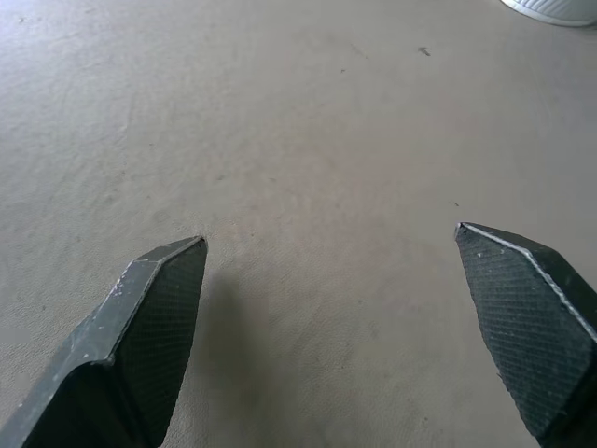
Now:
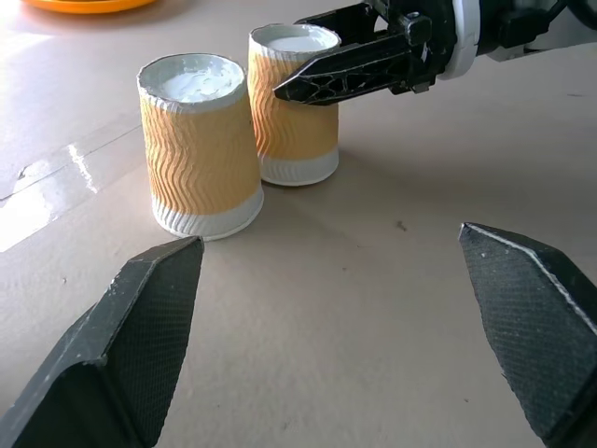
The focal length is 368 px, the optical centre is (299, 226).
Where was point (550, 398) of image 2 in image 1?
on the gripper
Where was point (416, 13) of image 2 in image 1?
out of view
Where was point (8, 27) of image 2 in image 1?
out of view
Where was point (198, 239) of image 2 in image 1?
on the gripper
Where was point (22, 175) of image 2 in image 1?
out of view
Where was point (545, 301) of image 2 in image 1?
on the gripper
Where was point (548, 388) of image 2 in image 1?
on the gripper
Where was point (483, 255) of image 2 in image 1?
on the gripper
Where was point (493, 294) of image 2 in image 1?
on the gripper
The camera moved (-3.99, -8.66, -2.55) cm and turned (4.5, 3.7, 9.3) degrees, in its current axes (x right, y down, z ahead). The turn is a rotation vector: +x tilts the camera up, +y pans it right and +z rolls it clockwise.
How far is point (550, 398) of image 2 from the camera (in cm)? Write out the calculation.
In image 1: it moves with the camera, so can't triangulate
Estimated depth ≈ 6.6 cm
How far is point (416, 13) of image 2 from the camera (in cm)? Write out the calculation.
In image 1: out of view, so can't triangulate
Estimated depth ≈ 19.1 cm
